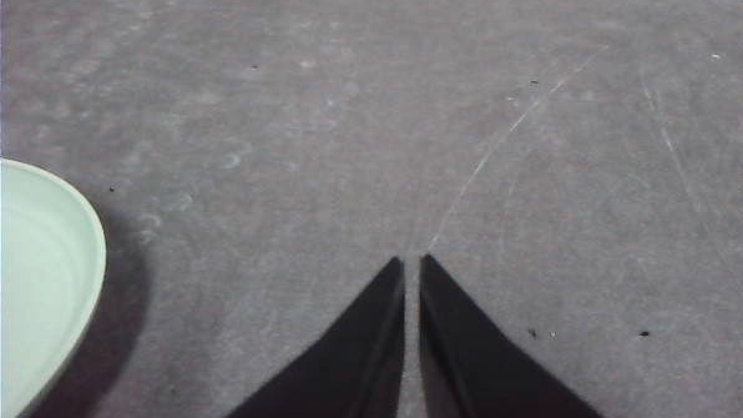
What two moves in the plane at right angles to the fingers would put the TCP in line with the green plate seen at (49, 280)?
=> 0.165 m left / 0.080 m down.
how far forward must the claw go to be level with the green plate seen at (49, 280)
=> 0.113 m.
